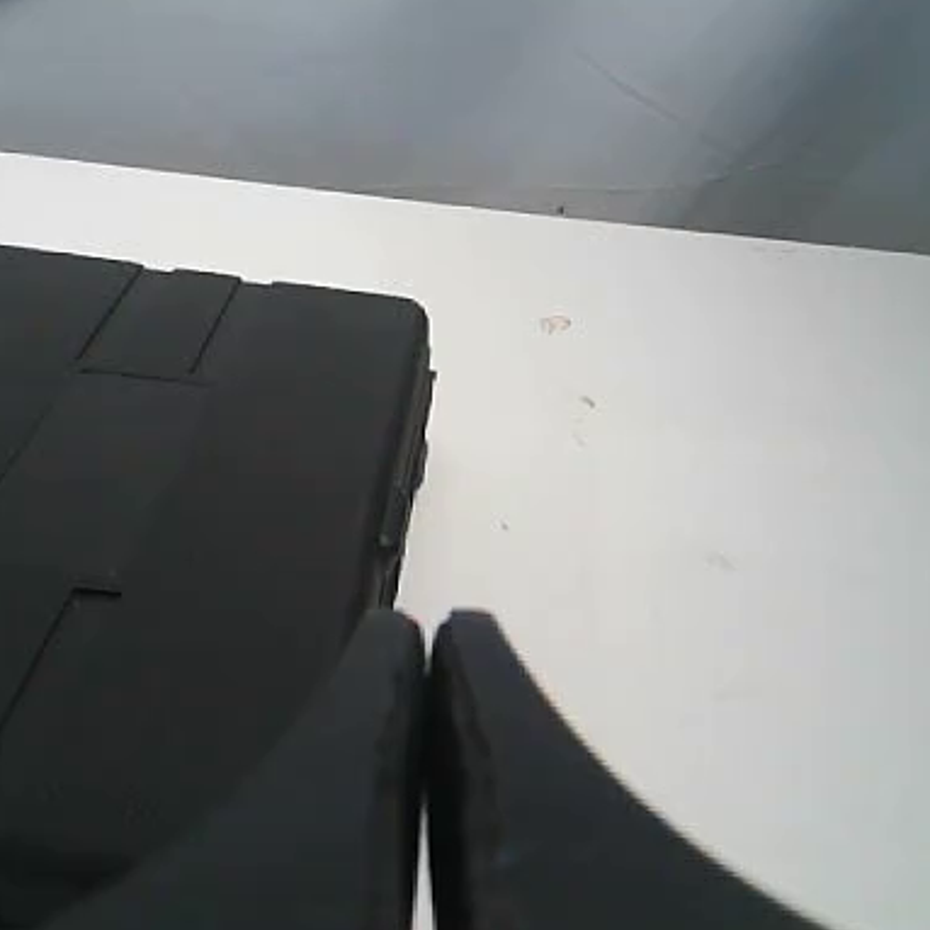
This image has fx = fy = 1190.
From the fingertips, the distance to the case comes to 0.217 m.
